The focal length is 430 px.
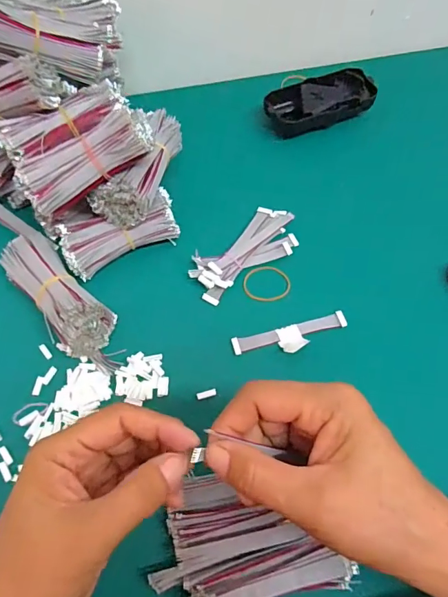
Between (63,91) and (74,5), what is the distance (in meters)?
0.09

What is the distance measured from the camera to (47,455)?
0.708ft

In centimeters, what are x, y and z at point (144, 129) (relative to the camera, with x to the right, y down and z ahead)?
(-6.2, -13.0, 33.6)

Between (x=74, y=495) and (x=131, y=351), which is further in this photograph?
(x=131, y=351)

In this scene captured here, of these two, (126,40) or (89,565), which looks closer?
(89,565)

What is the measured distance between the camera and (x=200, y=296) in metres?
0.36

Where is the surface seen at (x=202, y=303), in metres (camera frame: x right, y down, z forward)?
(-0.017, 0.004, 0.353)

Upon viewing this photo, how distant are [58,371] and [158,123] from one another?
0.22 meters

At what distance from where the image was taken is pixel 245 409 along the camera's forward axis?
21.2 cm

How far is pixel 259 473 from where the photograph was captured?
0.19 metres

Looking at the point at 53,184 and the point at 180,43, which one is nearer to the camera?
the point at 53,184

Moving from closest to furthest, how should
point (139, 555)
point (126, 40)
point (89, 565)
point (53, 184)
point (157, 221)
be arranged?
point (89, 565) < point (139, 555) < point (53, 184) < point (157, 221) < point (126, 40)

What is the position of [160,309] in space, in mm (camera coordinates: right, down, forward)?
(-52, 9, 351)

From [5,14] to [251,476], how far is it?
0.34 m

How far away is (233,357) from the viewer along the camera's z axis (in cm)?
33.0

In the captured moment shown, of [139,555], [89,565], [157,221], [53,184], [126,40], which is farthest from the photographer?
[126,40]

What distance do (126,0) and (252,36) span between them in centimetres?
14.0

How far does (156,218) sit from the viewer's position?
359mm

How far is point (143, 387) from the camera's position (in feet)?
1.04

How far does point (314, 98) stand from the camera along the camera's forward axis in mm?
442

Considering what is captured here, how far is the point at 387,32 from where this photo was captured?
0.55 meters

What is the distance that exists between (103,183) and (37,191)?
0.05 m

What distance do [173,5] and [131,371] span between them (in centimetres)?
38.7
